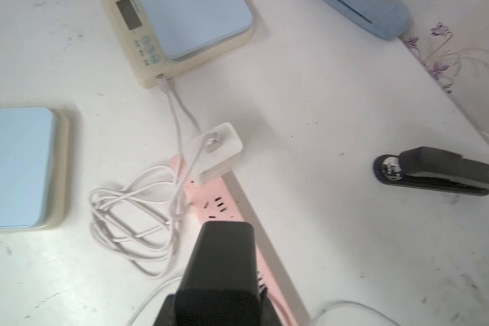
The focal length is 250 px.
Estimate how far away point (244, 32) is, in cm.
33.8
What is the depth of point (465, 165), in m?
0.288
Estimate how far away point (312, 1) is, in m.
0.386
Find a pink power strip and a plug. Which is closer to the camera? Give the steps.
Pink power strip: pixel (214, 204), depth ~ 28.1 cm
Plug: pixel (216, 162), depth ~ 23.3 cm
Depths: 23.3 < 28.1
Closer to the camera: plug
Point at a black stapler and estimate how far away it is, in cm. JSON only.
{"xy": [429, 168], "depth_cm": 27.5}
